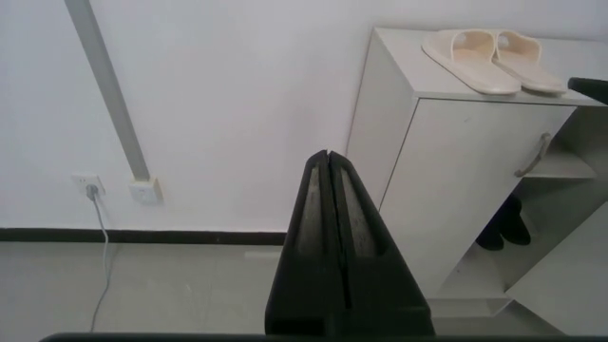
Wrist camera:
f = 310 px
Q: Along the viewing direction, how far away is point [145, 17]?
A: I'd estimate 0.667 meters.
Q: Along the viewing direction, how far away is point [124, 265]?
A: I'd estimate 1.080 meters.
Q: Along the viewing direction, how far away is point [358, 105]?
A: I'd estimate 0.791 meters.
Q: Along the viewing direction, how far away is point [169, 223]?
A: I'd estimate 1.085 meters.
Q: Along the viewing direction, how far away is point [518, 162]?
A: I'd estimate 0.591 meters.
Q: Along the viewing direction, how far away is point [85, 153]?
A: I'd estimate 0.874 meters.
